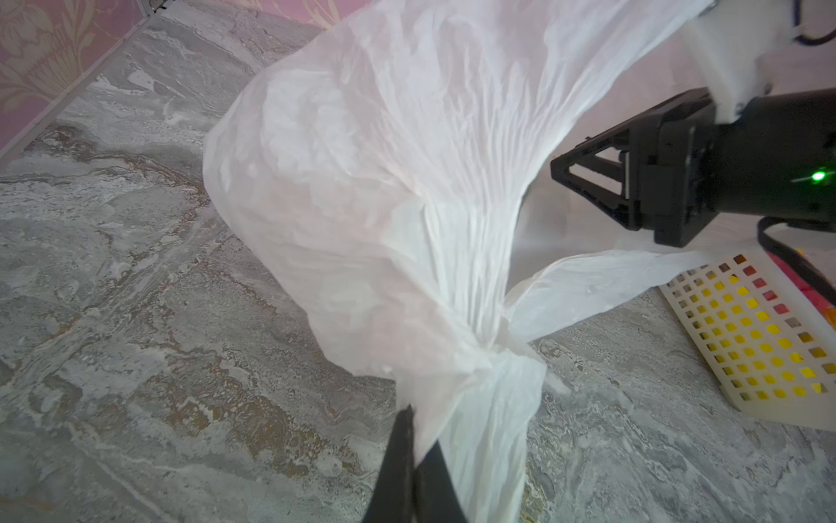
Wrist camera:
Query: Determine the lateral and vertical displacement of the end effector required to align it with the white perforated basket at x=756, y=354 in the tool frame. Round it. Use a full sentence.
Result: It's 30 centimeters to the right and 10 centimeters down in the gripper's frame.
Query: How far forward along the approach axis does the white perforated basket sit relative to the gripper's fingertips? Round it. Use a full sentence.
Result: The along-axis distance from the fingertips to the white perforated basket works out to 12 centimeters.
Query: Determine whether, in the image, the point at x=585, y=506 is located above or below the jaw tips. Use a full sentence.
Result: The point at x=585, y=506 appears below the jaw tips in the image.
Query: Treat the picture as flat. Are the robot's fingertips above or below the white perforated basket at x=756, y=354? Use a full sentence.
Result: In the picture, the robot's fingertips are below the white perforated basket at x=756, y=354.
